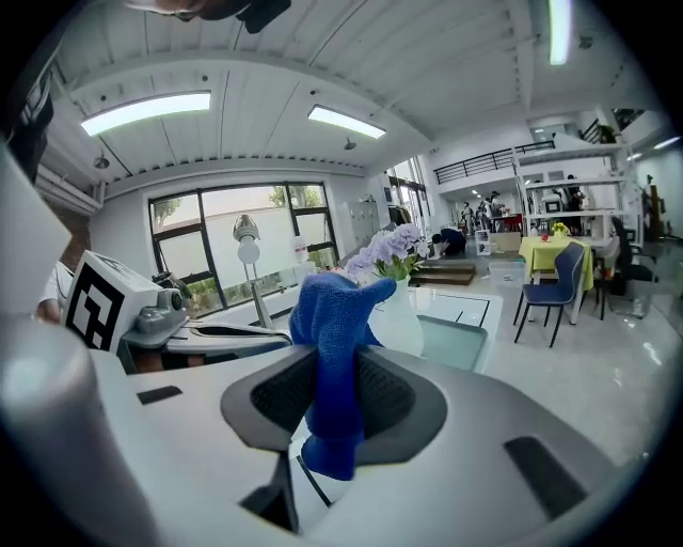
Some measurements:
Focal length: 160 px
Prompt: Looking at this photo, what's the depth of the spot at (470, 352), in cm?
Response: approximately 30.0 centimeters

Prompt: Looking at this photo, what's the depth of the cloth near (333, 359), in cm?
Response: approximately 8.8 centimeters

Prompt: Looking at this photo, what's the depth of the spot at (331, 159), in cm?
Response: approximately 310.8 centimeters

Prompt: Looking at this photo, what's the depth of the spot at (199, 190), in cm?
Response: approximately 212.1 centimeters

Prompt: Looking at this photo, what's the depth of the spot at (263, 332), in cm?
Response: approximately 14.1 centimeters

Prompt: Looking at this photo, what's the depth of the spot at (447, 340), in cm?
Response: approximately 36.6 centimeters

